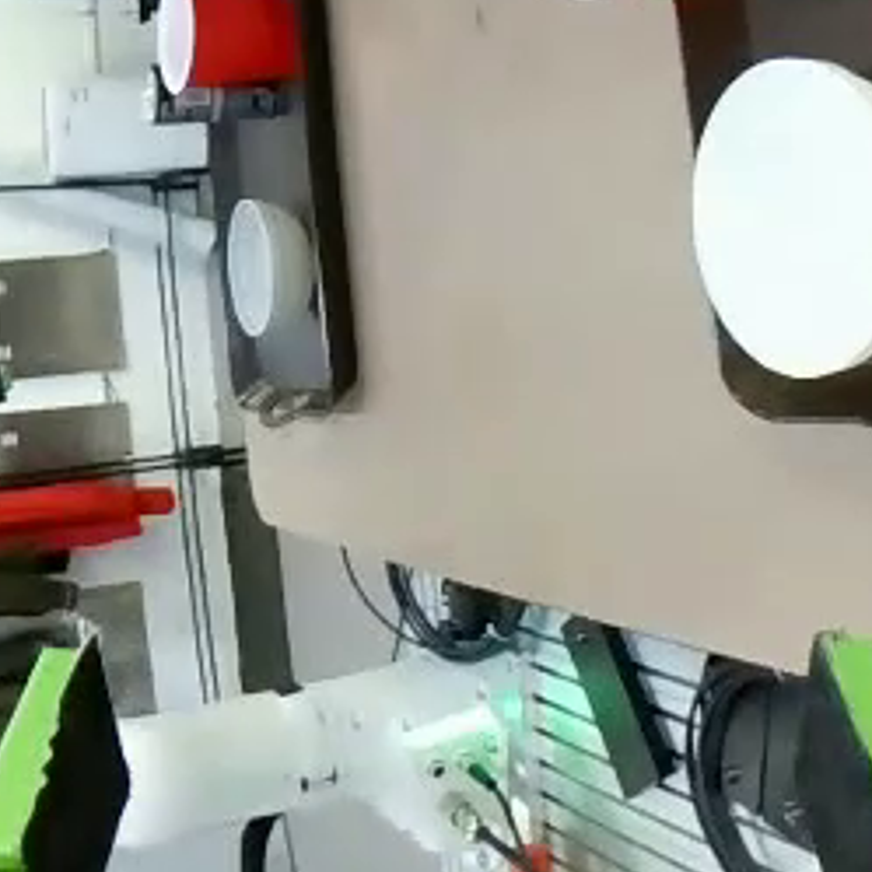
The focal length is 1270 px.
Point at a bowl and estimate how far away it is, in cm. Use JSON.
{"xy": [821, 194], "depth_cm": 43.0}
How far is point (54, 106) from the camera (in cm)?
421.4
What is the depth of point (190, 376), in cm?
451.0
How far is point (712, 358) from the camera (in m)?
0.578
